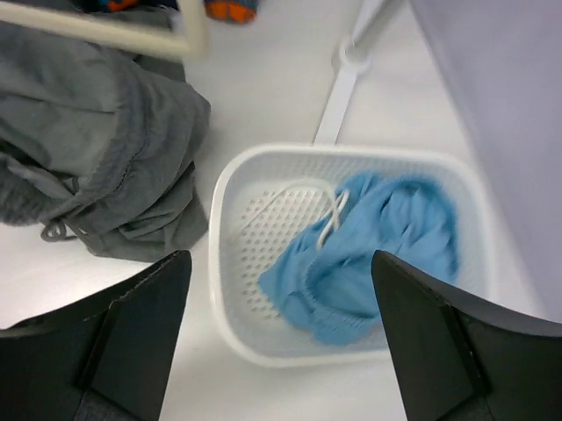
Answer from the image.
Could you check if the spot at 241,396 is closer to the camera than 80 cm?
Yes

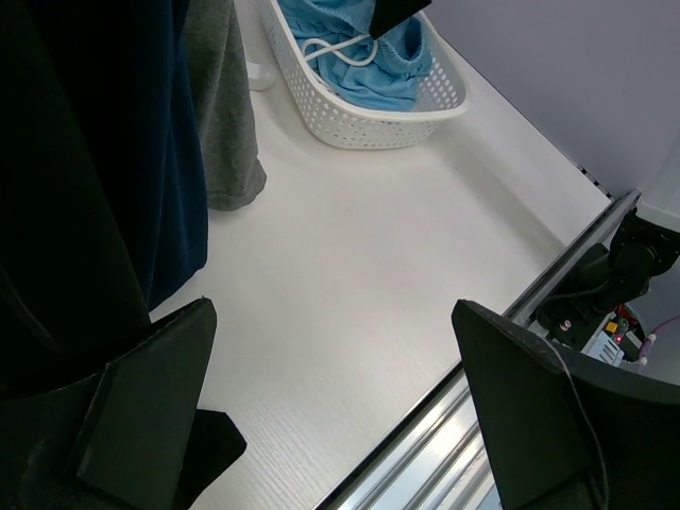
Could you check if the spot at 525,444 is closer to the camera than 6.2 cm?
No

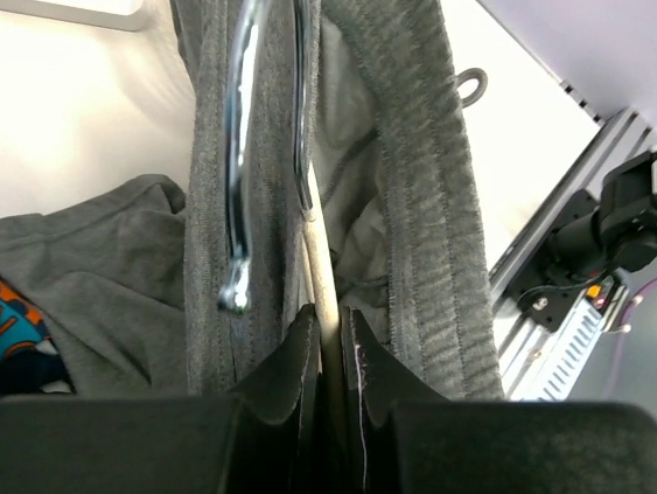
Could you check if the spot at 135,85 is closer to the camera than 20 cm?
No

